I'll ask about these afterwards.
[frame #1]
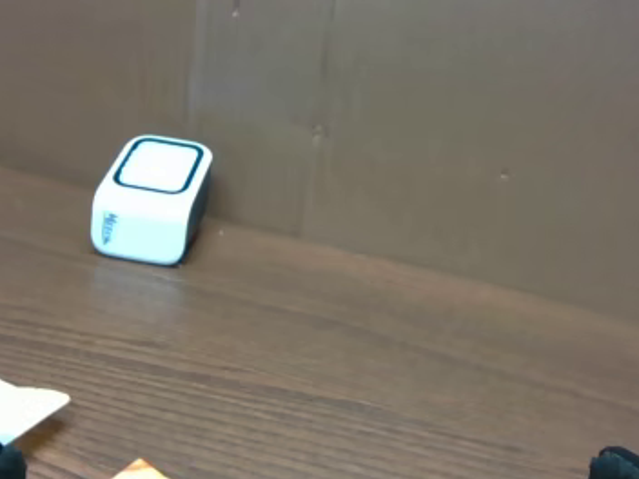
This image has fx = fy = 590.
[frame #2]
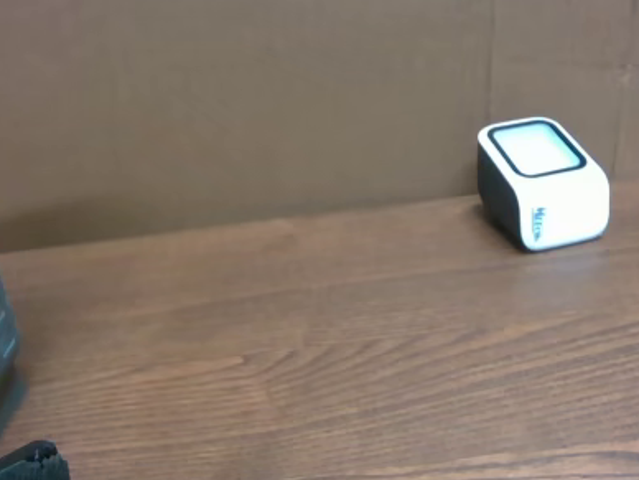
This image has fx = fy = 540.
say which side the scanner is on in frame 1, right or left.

Left

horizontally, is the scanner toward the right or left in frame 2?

Right

